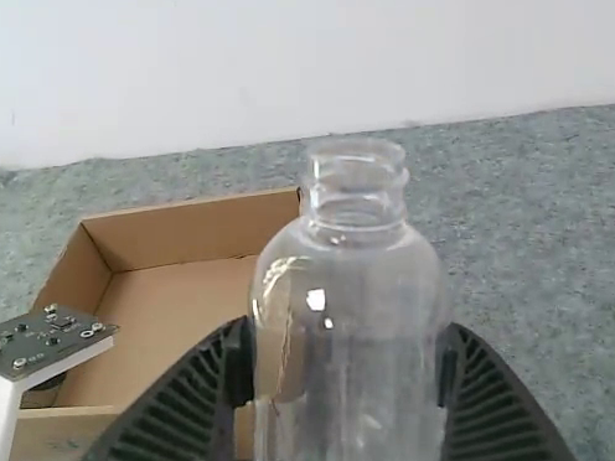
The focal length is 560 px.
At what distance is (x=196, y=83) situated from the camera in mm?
472

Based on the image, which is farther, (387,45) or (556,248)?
(387,45)

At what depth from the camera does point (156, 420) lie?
9.5 centimetres

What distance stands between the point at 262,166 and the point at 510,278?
23.5 cm

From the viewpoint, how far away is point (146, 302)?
1.256ft

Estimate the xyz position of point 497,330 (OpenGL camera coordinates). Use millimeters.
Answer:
(102, -54, -294)

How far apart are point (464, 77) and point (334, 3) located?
11.6 cm

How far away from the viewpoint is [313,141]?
1.581ft

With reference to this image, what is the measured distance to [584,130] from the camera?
0.394 m

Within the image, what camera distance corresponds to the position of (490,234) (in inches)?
13.54

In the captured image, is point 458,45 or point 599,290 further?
point 458,45

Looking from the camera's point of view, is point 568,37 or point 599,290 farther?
point 568,37

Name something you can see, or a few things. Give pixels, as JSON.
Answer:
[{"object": "clear bottle", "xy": [342, 264]}]

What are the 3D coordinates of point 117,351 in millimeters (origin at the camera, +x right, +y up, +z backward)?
(-117, -75, -357)

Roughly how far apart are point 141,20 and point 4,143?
205mm

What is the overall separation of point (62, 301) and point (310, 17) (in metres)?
0.262

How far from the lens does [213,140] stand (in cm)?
50.9

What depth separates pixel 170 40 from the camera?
0.447 metres
